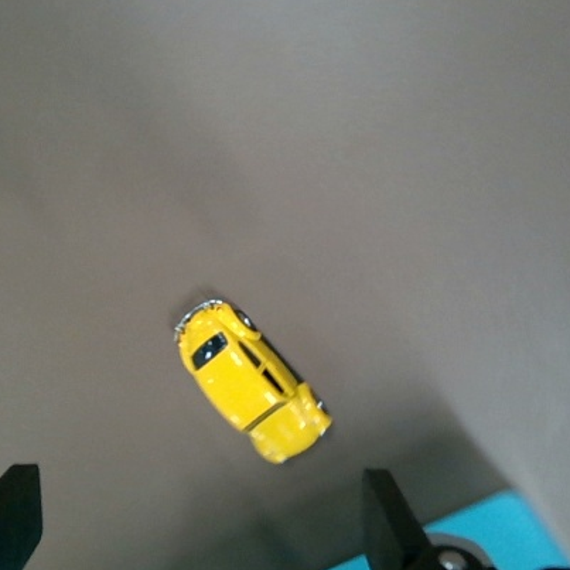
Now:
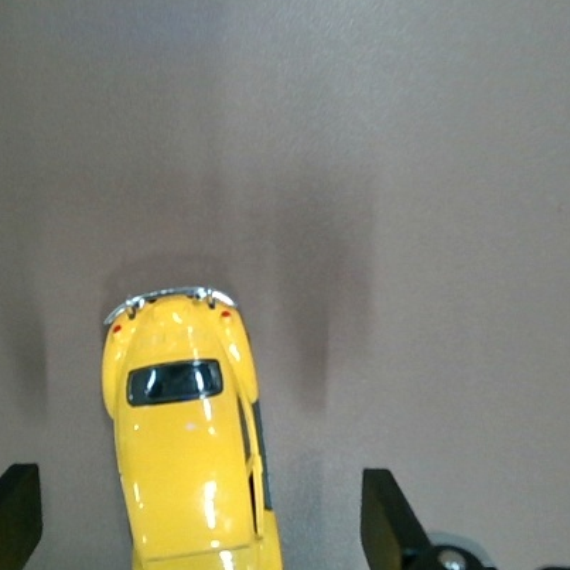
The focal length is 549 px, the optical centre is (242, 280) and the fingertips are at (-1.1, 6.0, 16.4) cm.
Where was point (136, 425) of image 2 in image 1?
[206, 377]
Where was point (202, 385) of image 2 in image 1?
[221, 345]
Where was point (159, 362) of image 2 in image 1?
[200, 346]
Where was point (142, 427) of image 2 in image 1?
[208, 377]
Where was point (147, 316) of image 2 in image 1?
[189, 328]
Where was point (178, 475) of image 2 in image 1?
[236, 388]
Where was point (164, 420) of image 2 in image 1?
[214, 369]
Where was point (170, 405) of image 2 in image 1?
[213, 361]
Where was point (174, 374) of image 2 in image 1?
[208, 347]
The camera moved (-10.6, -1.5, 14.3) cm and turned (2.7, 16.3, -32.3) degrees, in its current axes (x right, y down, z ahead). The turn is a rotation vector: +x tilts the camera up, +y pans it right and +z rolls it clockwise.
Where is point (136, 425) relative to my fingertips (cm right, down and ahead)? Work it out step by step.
Same point in image 1: (206, 377)
Lens distortion: small
Corrected for the turn = (206, 377) rotated by (-2.7, -16.3, 32.3) degrees = (-10, 328)
Parallax in x = -10 - 136 = -146 px
Pixels from centre = -10 - 242 = -252 px
Depth = (focal length × move right - pixels from centre × move ahead) / parallax = (549 × (-10.6) - (-252) × 14.3) / (-146) = (-5819.4 - (-3603.6)) / (-146) = -2215.8 / (-146) = 15.2 cm
Right of the camera = (x - centre x) × depth / focal length = (136 - 242) × 15.2 / 549 = -2.9 cm
Down from the camera = (y - centre y) × depth / focal length = (425 - 280) × 15.2 / 549 = 4.0 cm
From the fingertips = (right, down, depth) - fingertips = (-2.9, 4.0, 15.2) - (-1.1, 6.0, 16.4) = (-1.8, -2.0, -1.2) cm
If I closed now, would that point be between the fingertips? no
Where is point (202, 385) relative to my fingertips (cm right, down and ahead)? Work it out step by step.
Same point in image 1: (221, 345)
Lens distortion: small
Corrected for the turn = (221, 345) rotated by (-2.7, -16.3, 32.3) degrees = (24, 307)
Parallax in x = 24 - 202 = -178 px
Pixels from centre = 24 - 242 = -218 px
Depth = (focal length × move right - pixels from centre × move ahead) / parallax = (549 × (-10.6) - (-218) × 14.3) / (-178) = (-5819.4 - (-3117.4)) / (-178) = -2702 / (-178) = 15.2 cm
Right of the camera = (x - centre x) × depth / focal length = (202 - 242) × 15.2 / 549 = -1.1 cm
Down from the camera = (y - centre y) × depth / focal length = (385 - 280) × 15.2 / 549 = 2.9 cm
From the fingertips = (right, down, depth) - fingertips = (-1.1, 2.9, 15.2) - (-1.1, 6.0, 16.4) = (0.0, -3.1, -1.2) cm
If I closed now, would that point be between the fingertips? no
